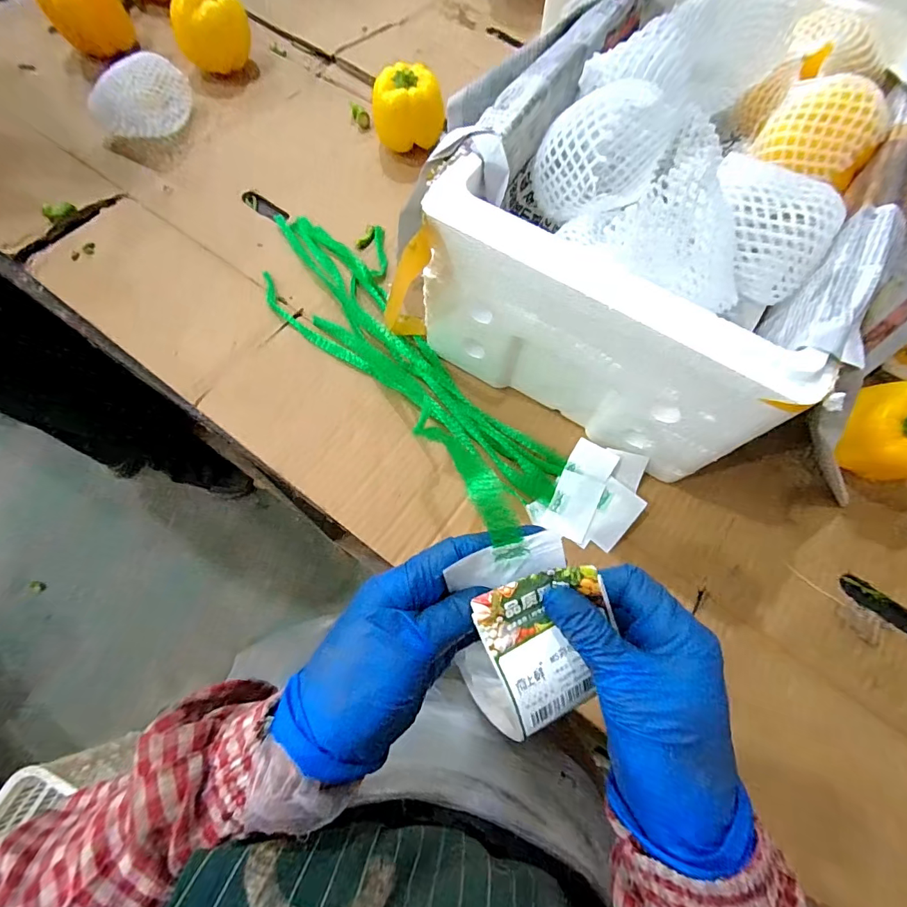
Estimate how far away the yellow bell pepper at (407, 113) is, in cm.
55.6
